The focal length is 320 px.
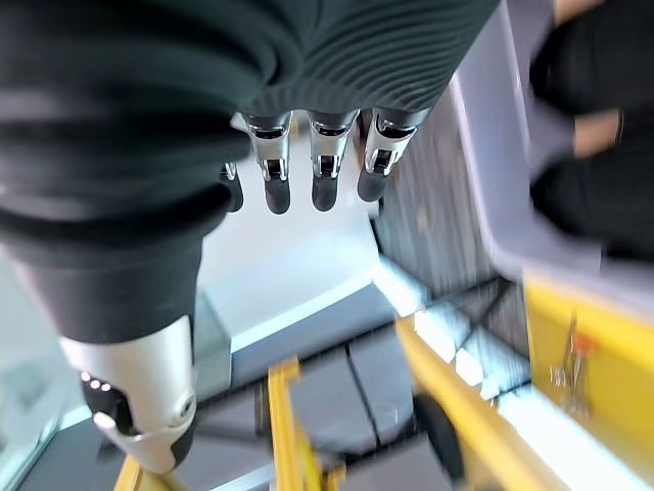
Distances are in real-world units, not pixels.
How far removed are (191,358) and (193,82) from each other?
2.34 inches

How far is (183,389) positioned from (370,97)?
0.277 ft

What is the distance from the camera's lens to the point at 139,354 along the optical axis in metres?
0.064

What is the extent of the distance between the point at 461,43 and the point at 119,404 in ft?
0.357

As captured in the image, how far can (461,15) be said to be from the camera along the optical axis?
0.065m

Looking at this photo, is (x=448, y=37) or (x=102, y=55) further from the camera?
(x=448, y=37)

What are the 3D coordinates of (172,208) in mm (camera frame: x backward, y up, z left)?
(-54, 9, 23)

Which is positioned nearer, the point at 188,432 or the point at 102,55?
the point at 102,55

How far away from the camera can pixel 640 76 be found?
0.833 ft

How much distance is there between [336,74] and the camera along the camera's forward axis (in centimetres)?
7.0

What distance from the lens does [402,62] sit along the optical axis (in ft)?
0.234

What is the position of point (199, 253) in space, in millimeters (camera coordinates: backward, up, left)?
(-65, 2, 22)

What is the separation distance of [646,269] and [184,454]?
382mm

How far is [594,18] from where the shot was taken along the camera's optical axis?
0.882 ft

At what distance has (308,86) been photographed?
2.83 inches

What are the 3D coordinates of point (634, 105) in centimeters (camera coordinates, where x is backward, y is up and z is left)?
(-26.8, 13.2, -27.3)

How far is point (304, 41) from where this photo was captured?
0.058m

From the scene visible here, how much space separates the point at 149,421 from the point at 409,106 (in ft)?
0.341

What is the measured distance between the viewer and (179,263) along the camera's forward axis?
5.8 cm

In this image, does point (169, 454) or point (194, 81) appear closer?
point (194, 81)

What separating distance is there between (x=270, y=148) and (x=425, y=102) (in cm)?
7.9
